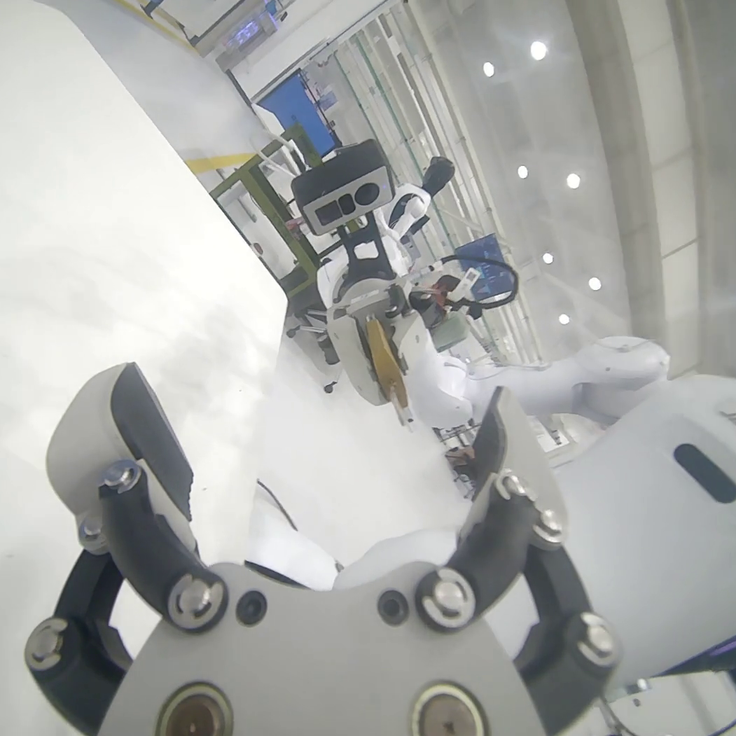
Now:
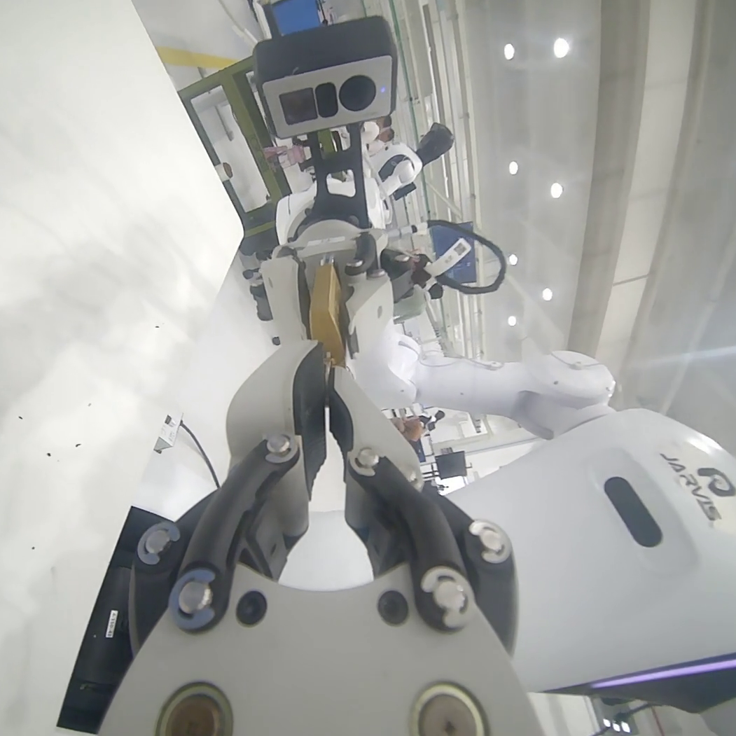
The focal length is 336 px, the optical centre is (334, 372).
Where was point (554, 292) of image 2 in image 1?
[602, 279]
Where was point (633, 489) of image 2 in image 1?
[702, 452]
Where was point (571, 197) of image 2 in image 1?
[591, 184]
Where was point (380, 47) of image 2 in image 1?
[377, 162]
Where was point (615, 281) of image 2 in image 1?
[663, 253]
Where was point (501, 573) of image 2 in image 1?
on the gripper
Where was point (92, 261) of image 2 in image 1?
[189, 349]
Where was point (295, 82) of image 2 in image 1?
[324, 200]
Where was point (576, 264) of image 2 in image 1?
[616, 245]
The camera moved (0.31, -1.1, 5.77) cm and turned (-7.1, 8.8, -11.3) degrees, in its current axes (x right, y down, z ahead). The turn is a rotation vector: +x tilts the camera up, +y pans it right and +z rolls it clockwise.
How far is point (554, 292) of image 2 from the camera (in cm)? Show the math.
In image 1: (602, 279)
Lens distortion: too large to triangulate
Depth ≈ 466.0 cm
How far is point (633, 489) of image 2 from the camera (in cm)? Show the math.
In image 1: (702, 452)
Lens distortion: too large to triangulate
Depth ≈ 30.5 cm
